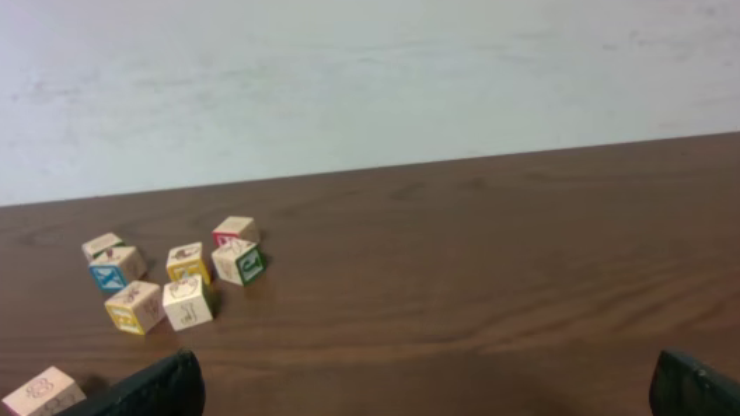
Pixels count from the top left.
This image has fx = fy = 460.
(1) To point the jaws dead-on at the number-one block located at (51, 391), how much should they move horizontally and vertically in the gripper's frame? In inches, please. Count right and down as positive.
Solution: [-9.2, 5.6]
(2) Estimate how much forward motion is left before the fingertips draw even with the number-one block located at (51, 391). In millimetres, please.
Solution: 142
